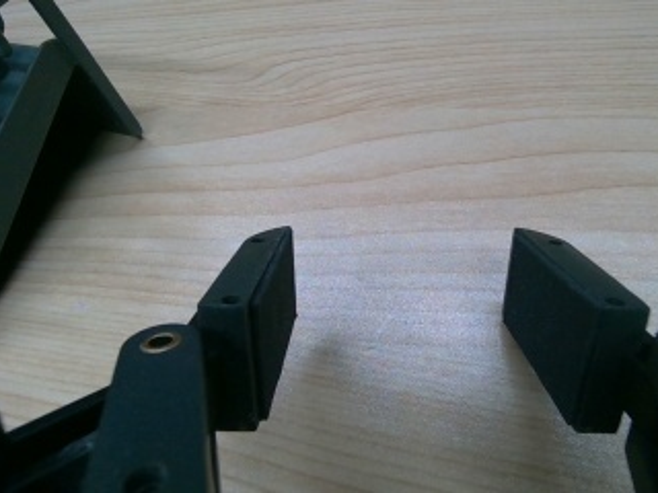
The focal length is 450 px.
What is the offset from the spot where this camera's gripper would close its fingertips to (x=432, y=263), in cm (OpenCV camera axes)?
(1.0, -0.2, 0.8)

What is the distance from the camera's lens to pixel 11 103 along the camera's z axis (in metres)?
0.14

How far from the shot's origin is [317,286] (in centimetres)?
12.4

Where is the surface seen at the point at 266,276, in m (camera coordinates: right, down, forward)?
(-0.010, 0.005, 0.076)

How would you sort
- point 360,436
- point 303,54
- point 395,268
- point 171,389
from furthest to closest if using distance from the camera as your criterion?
point 303,54 > point 395,268 > point 360,436 > point 171,389

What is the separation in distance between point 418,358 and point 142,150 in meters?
0.13

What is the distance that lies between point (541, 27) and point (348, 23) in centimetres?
7.8

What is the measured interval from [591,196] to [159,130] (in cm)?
15.2

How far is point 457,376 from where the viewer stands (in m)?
0.10

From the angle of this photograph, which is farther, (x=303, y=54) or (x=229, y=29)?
(x=229, y=29)

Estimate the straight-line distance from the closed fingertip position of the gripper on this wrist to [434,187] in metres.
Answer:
0.04

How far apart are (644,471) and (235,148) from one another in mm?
144

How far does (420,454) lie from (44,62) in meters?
0.15

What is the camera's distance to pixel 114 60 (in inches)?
8.24

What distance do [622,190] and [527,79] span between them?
5.4cm

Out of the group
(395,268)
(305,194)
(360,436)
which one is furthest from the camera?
(305,194)

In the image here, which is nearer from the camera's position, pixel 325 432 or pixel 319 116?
pixel 325 432

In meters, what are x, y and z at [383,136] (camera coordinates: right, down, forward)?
(0.018, -0.037, 0.149)

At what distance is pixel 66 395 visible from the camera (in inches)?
4.83

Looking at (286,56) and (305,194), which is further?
(286,56)

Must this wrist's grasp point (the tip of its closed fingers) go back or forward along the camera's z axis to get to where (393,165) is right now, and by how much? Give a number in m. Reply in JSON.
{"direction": "forward", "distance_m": 0.030}

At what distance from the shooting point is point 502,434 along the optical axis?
94 millimetres

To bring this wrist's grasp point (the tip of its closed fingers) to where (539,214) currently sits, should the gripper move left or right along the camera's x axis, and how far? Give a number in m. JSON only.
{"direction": "right", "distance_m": 0.041}

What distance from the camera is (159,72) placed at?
0.645 feet

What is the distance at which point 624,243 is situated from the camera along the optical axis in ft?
0.36

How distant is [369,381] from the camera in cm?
10.7

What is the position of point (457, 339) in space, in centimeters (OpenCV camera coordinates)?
(3.2, 2.3, 10.7)
